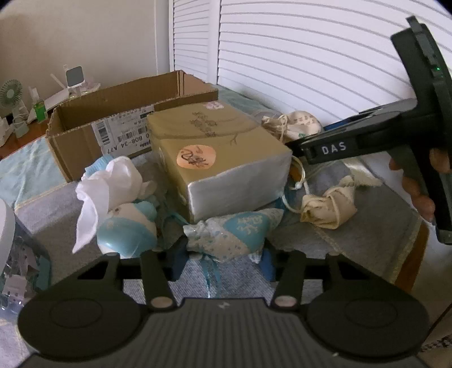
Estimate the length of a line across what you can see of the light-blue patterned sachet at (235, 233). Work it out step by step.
Physical size ≈ 2.8 cm
Edges: (232, 214), (239, 257)
Size in pixels = √((239 − 232)² + (257 − 214)²) = 44 px
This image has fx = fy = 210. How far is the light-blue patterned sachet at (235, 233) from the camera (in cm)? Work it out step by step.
Distance from the camera = focal length × physical size ÷ size in pixels = 210 × 2.8 ÷ 44 = 13.4 cm
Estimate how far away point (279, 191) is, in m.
0.197
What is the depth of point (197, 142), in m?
0.167
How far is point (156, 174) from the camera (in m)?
0.225
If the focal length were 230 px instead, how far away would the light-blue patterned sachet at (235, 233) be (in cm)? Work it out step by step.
Distance from the camera = focal length × physical size ÷ size in pixels = 230 × 2.8 ÷ 44 = 14.6 cm
